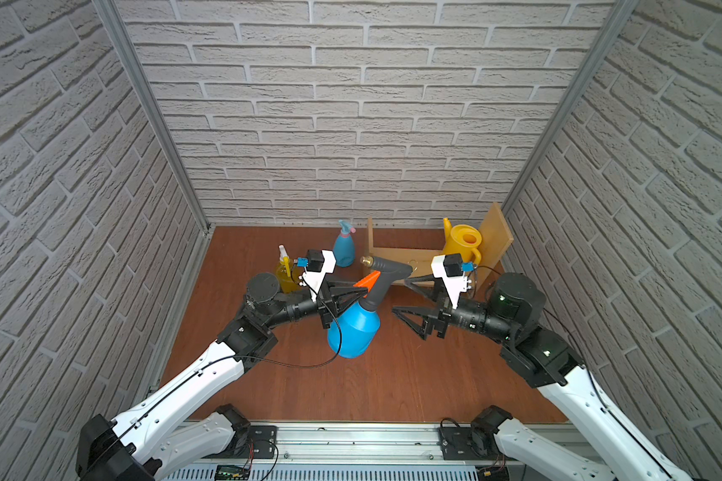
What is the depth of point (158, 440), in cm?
42.4
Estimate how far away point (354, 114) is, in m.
0.92
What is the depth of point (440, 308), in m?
0.53
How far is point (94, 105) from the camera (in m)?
0.69
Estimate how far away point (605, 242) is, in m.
0.76
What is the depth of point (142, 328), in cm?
87.9
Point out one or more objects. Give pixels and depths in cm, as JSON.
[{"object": "black round connector box", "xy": [493, 479], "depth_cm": 71.1}]
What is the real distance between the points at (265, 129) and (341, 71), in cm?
28.9
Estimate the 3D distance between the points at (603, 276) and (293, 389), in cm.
85.4
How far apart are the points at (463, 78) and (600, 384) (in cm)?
87.7
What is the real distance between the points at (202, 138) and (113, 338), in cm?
63.4
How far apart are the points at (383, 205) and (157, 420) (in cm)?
98.5
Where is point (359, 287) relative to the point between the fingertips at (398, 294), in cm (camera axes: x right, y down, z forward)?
-7.8, -1.6, -1.5
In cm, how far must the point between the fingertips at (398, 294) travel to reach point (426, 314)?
9.3
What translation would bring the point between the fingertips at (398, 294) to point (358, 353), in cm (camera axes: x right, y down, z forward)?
-7.3, 13.3, 5.8
